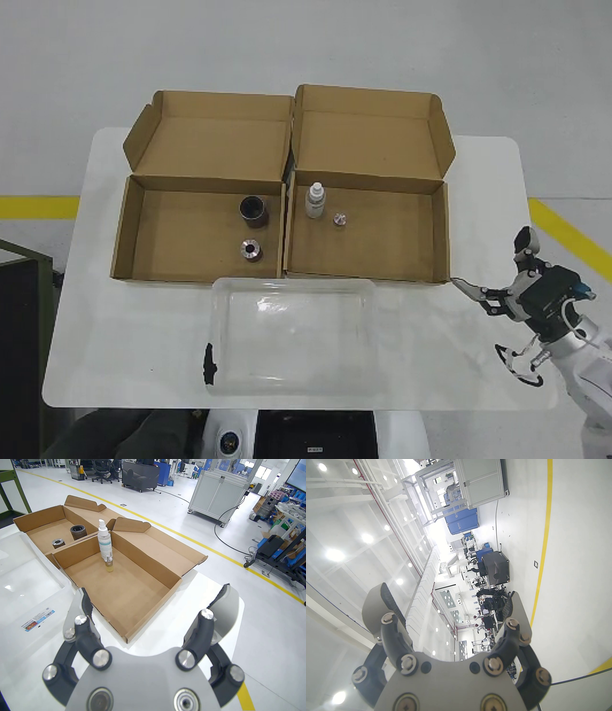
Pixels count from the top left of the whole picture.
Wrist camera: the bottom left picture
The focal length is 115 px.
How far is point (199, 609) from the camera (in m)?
0.362
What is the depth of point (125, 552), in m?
0.444
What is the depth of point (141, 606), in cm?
33.2
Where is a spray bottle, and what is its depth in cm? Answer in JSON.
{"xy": [104, 540], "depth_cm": 36.1}
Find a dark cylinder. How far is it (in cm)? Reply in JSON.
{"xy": [77, 531], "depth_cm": 39.7}
